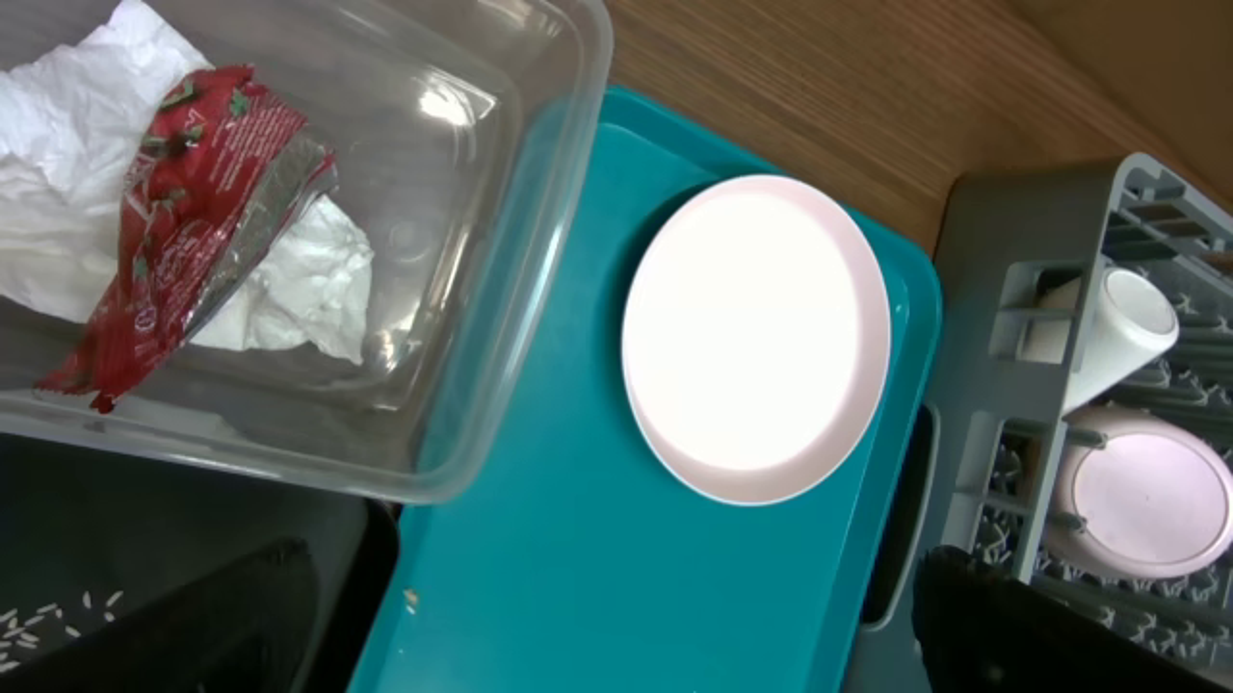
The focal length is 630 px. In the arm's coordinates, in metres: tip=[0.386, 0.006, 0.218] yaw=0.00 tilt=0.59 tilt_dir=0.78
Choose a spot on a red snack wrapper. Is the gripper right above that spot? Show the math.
Red snack wrapper: pixel (228, 172)
Going straight down, the gripper lands at: (455, 428)
Offset right in the picture ≈ -0.069 m
Offset up in the picture ≈ 0.086 m
Picture right, in the arm's axes = (cos(yaw), sin(yaw)) = (cos(0.00), sin(0.00)) = (1.000, 0.000)
Picture up, in the arm's axes = (-sin(yaw), cos(yaw)) = (0.000, 1.000)
Move = offset right * picture right + offset up * picture up = -0.069 * (1.000, 0.000) + 0.086 * (0.000, 1.000) = (-0.069, 0.086) m
Goal = tip + move = (0.386, 0.006) + (-0.069, 0.086) = (0.317, 0.092) m
Length of the move = sqrt((-0.069)^2 + 0.086^2) = 0.110 m
Lined up (within 0.02 m)? 0.110 >= 0.02, so no
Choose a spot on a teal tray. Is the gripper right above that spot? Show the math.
Teal tray: pixel (602, 584)
Going straight down, the gripper lands at: (455, 428)
Offset right in the picture ≈ 0.098 m
Offset up in the picture ≈ -0.112 m
Picture right, in the arm's axes = (cos(yaw), sin(yaw)) = (cos(0.00), sin(0.00)) = (1.000, 0.000)
Picture up, in the arm's axes = (-sin(yaw), cos(yaw)) = (0.000, 1.000)
Move = offset right * picture right + offset up * picture up = 0.098 * (1.000, 0.000) + (-0.112) * (0.000, 1.000) = (0.098, -0.112) m
Goal = tip + move = (0.386, 0.006) + (0.098, -0.112) = (0.484, -0.106) m
Length of the move = sqrt(0.098^2 + (-0.112)^2) = 0.149 m
Lined up (within 0.02 m)? 0.149 >= 0.02, so no
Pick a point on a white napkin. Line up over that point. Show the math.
White napkin: pixel (79, 97)
Going straight down, the gripper lands at: (455, 428)
Offset right in the picture ≈ -0.116 m
Offset up in the picture ≈ 0.112 m
Picture right, in the arm's axes = (cos(yaw), sin(yaw)) = (cos(0.00), sin(0.00)) = (1.000, 0.000)
Picture up, in the arm's axes = (-sin(yaw), cos(yaw)) = (0.000, 1.000)
Move = offset right * picture right + offset up * picture up = -0.116 * (1.000, 0.000) + 0.112 * (0.000, 1.000) = (-0.116, 0.112) m
Goal = tip + move = (0.386, 0.006) + (-0.116, 0.112) = (0.270, 0.118) m
Length of the move = sqrt((-0.116)^2 + 0.112^2) = 0.161 m
Lined up to begin with (within 0.02 m)? 0.161 >= 0.02, so no
